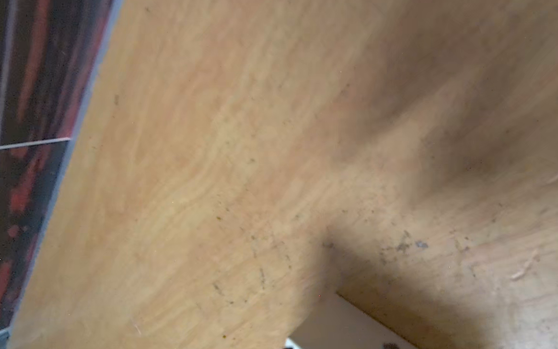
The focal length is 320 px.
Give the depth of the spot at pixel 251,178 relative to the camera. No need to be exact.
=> 18 cm
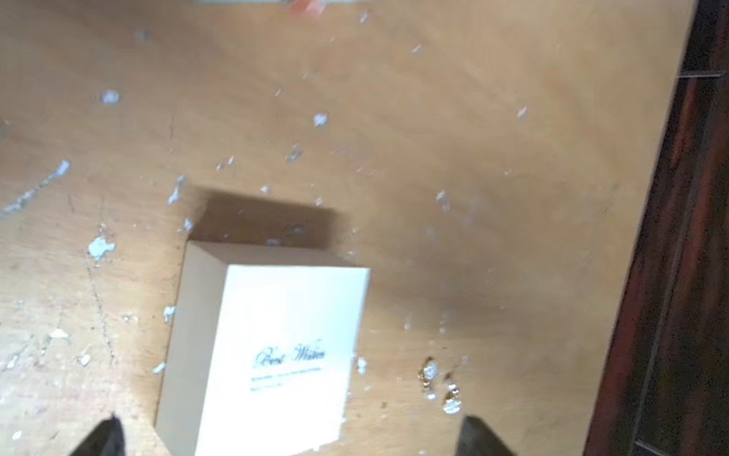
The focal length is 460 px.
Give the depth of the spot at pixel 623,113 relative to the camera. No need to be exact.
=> 57 cm
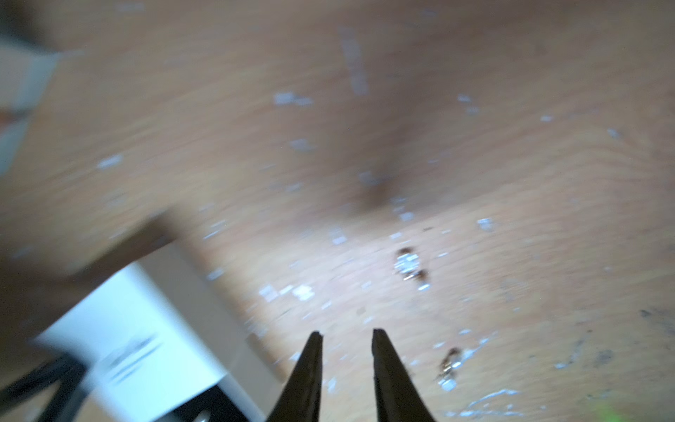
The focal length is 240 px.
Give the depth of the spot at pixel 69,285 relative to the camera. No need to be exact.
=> 17 cm
